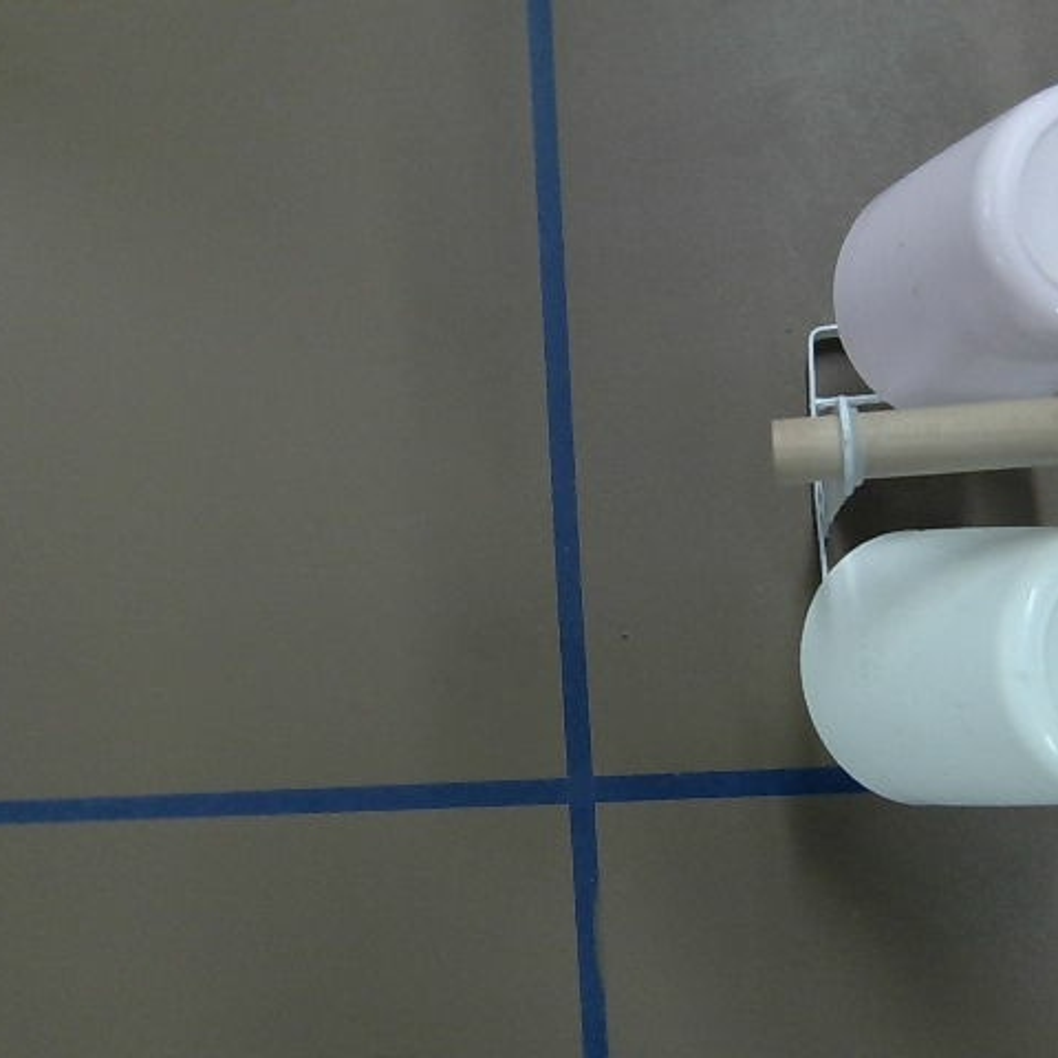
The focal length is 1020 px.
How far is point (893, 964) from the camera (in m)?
0.365
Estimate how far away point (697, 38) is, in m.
0.392
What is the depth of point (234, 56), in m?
0.424
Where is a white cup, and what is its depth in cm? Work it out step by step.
Pixel: (988, 666)
Edges: (1013, 531), (1017, 804)
Apparent size = sqrt((1017 - 1013)^2 + (804 - 531)^2) = 273 px
Actual size ≈ 6.0 cm
Distance from the camera = focal length * actual size / apparent size = 1020 * 6.0 / 273 = 22.4 cm
